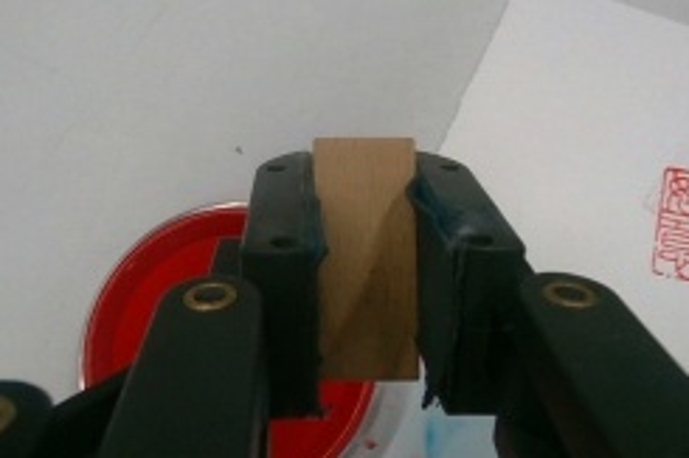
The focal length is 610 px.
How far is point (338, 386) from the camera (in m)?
0.15
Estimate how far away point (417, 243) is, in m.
0.10
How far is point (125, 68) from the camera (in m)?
0.20
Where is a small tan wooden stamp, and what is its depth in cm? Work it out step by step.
Location: (364, 167)
Opposite edges: (363, 138), (367, 377)
Apparent size = √((367 − 363)² + (377 − 138)²) = 239 px
Actual size ≈ 3.9 cm
Distance = focal length × actual size / apparent size = 610 × 3.9 / 239 = 10.0 cm
